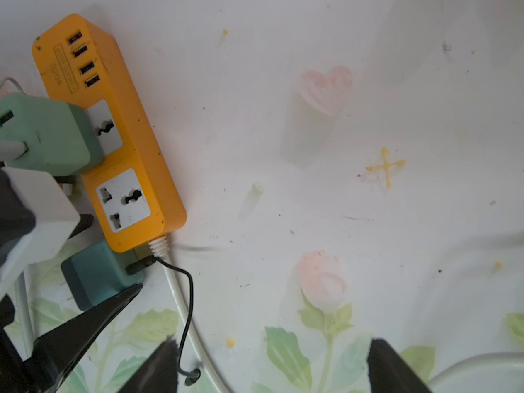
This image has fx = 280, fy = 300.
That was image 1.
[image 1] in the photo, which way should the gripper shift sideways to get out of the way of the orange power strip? Right
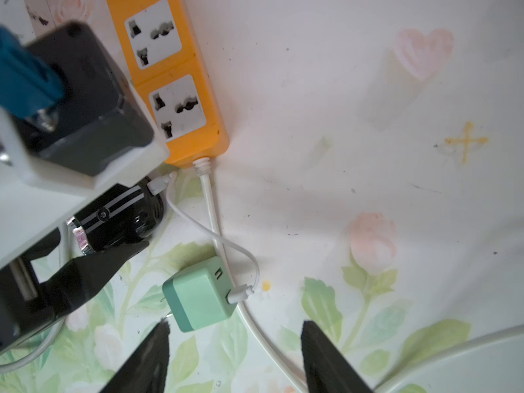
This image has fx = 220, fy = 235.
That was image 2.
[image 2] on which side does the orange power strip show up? Left
